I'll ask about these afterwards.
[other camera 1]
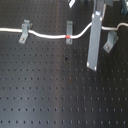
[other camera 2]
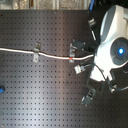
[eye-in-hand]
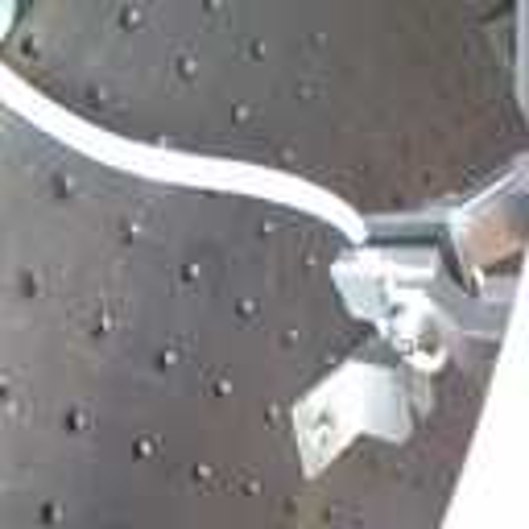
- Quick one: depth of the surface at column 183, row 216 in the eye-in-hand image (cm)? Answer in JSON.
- {"answer_cm": 15.8}
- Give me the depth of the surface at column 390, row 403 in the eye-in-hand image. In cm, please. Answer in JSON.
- {"answer_cm": 18.6}
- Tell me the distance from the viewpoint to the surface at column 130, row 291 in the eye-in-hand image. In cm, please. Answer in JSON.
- {"answer_cm": 14.6}
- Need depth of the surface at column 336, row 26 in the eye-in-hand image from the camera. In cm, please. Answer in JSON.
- {"answer_cm": 20.7}
